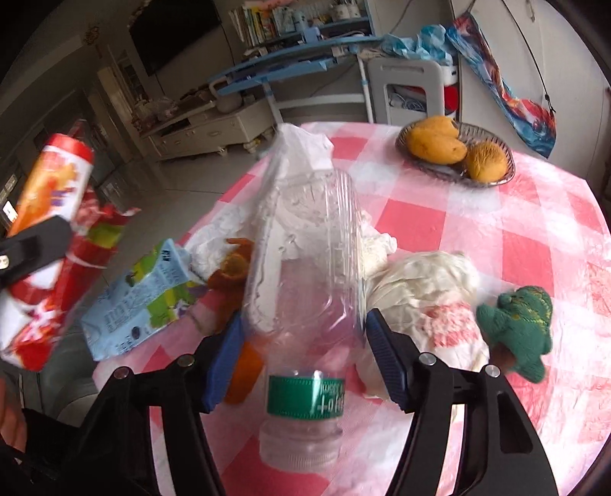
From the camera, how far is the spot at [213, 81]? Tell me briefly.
105.9 cm or so.

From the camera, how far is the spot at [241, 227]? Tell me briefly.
22.6 cm or so.

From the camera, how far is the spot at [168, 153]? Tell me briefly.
190.3 cm or so.

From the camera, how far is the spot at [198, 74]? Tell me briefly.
140.2 cm or so.

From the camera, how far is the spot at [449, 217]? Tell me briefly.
17.1 cm or so.

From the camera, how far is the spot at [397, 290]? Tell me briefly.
11.6 cm or so.

